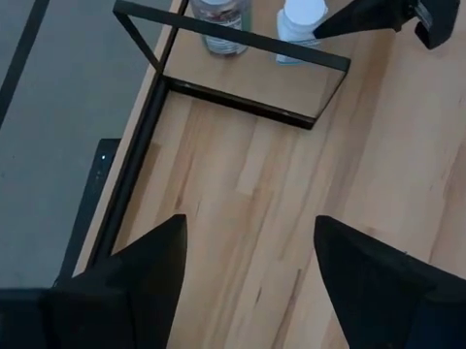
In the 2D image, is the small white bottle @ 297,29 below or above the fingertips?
above
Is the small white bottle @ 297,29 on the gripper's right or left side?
right
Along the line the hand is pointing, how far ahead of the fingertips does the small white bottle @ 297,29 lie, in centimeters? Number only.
23.2
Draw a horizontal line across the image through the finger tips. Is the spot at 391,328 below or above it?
below
